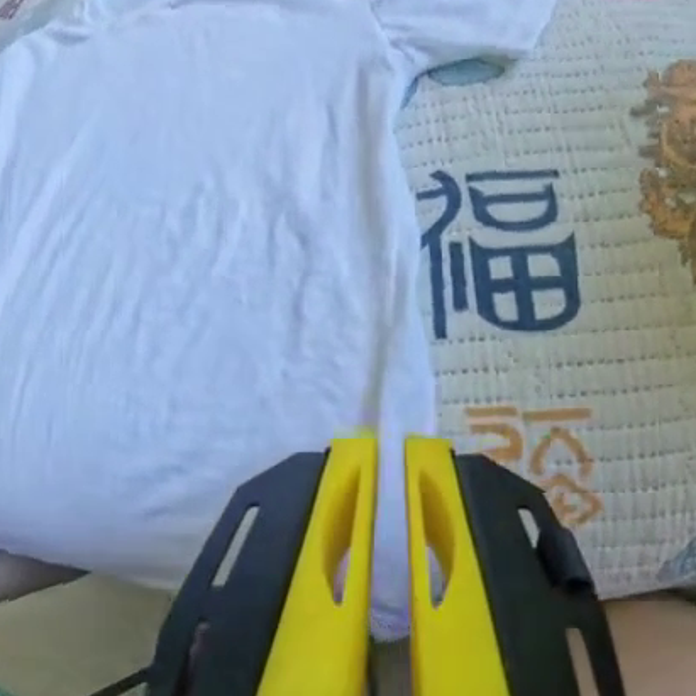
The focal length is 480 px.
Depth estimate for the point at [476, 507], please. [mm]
87 mm

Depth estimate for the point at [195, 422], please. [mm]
208 mm

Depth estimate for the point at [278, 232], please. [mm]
219 mm

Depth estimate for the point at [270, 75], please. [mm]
253 mm

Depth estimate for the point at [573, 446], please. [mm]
158 mm

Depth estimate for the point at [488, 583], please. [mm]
70 mm

